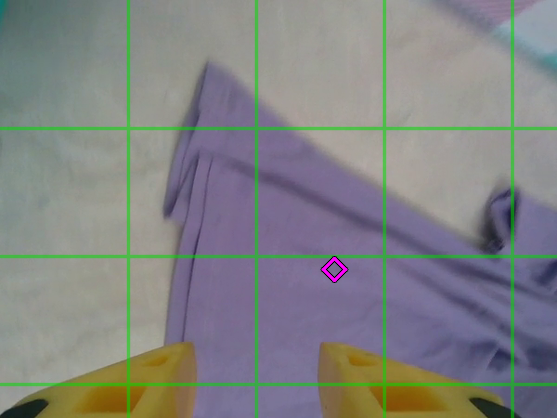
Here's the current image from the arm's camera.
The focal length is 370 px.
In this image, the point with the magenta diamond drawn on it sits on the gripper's right.
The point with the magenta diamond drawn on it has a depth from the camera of 0.317 m.
